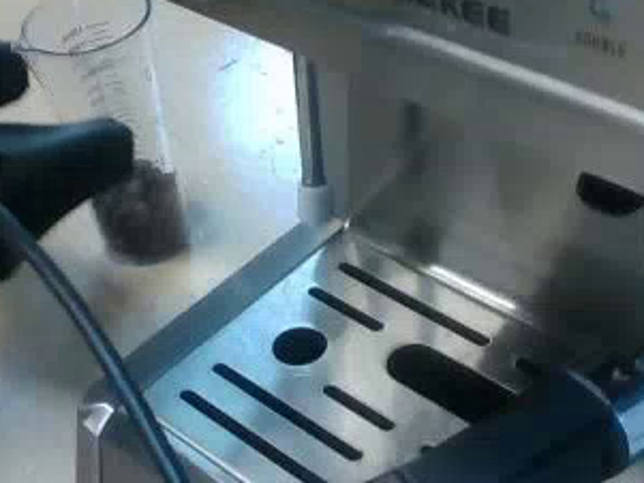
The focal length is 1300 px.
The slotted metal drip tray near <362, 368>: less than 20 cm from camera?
no
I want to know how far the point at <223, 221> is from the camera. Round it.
~59 cm
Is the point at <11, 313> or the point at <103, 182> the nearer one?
the point at <103, 182>
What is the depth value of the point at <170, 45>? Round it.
~70 cm
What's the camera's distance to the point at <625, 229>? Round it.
~39 cm
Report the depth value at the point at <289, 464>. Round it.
~41 cm
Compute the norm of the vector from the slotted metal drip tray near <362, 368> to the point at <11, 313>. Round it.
~19 cm
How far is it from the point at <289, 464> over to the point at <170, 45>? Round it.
~35 cm
